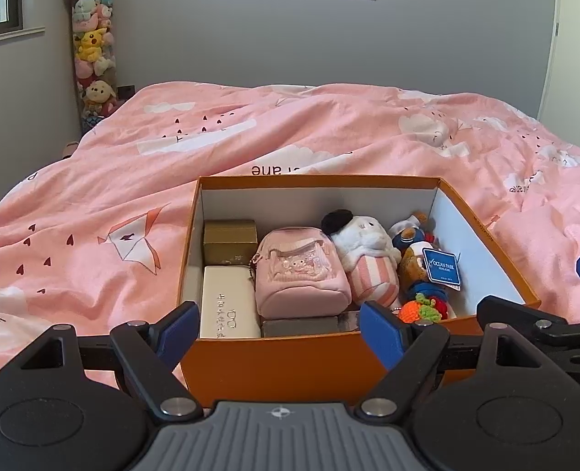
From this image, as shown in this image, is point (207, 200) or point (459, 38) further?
point (459, 38)

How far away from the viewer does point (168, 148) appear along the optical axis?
52.6 centimetres

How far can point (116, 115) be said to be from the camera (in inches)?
28.90

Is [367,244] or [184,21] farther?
[184,21]

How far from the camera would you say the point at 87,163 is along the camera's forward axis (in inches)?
17.98

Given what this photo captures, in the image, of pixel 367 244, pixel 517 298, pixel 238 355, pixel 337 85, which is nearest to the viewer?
pixel 238 355

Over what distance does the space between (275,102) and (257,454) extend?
2.459 feet

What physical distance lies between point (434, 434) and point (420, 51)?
7.186 feet

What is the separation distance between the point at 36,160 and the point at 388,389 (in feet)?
5.921

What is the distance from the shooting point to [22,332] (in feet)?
0.736

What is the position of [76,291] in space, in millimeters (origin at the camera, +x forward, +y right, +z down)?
(297, -216, 58)

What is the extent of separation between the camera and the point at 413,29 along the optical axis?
1.677 meters

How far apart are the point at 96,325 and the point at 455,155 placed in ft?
2.256

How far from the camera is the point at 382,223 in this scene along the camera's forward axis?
402 millimetres

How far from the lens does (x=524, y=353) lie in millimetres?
76

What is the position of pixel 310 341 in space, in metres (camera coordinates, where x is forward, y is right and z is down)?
(0.196, 0.012, 0.062)

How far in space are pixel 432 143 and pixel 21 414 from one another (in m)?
0.746

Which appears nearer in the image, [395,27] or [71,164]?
[71,164]

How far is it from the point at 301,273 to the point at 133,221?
0.225 meters

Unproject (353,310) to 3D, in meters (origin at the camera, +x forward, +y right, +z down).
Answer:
(0.324, 0.062, 0.073)

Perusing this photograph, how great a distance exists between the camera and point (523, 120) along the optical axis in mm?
1075

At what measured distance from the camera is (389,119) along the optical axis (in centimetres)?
62.7

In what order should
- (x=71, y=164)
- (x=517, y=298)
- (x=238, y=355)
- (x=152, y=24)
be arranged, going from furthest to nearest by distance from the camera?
(x=152, y=24) > (x=71, y=164) > (x=517, y=298) > (x=238, y=355)
